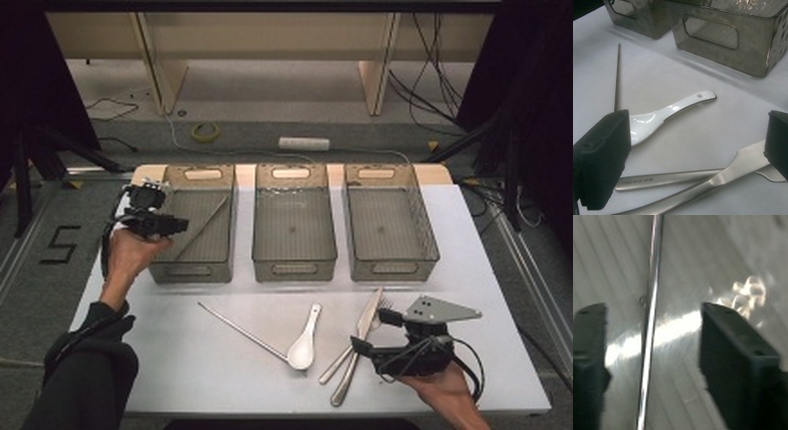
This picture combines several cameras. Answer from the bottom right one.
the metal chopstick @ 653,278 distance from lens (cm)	20
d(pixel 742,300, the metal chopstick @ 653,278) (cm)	6
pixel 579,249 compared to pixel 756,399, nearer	pixel 756,399
